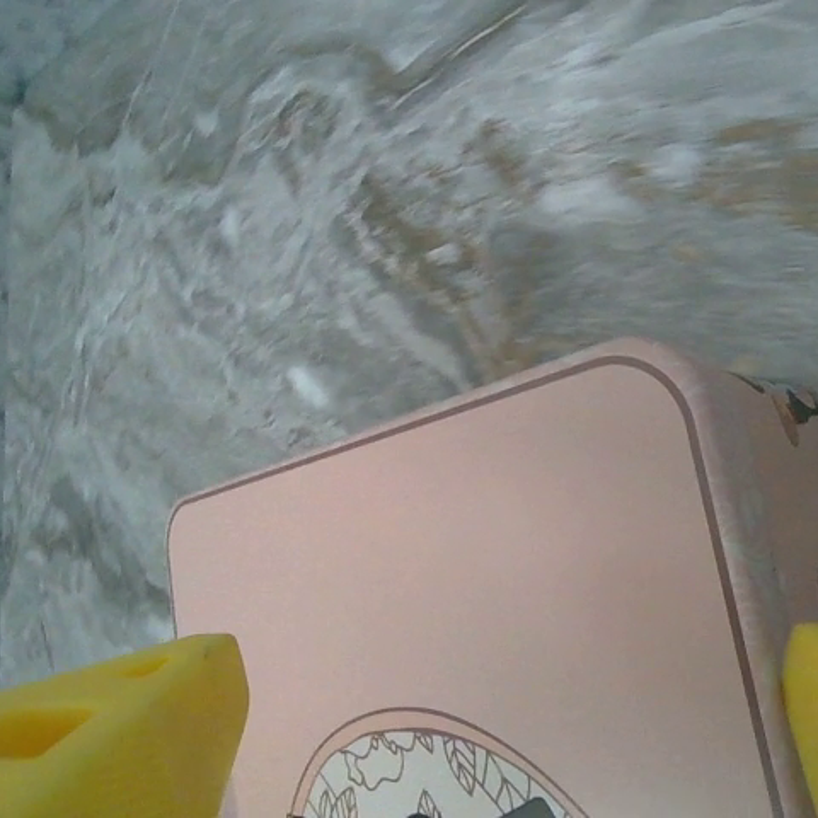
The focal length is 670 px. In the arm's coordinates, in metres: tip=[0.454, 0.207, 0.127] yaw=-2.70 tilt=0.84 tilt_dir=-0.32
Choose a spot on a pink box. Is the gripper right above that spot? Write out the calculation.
Pink box: at (529, 592)
Going straight down, the gripper lands at: (602, 629)
Gap right in the image: about -0.014 m
Gap up in the image: about 0.005 m
Image right, in the arm's axes = (cos(yaw), sin(yaw)) = (cos(-2.70), sin(-2.70)) = (-0.904, -0.427)
Image up, in the arm's axes = (-sin(yaw), cos(yaw)) = (0.427, -0.904)
Move = gap right * image right + gap up * image up = -0.014 * (-0.904, -0.427) + 0.005 * (0.427, -0.904) = (0.015, 0.001) m
Goal = tip + move = (0.454, 0.207) + (0.015, 0.001) = (0.469, 0.208) m
Distance to move = sqrt(0.015^2 + 0.001^2) = 0.015 m
Lined up (within 0.02 m)? 0.015 < 0.02, so yes
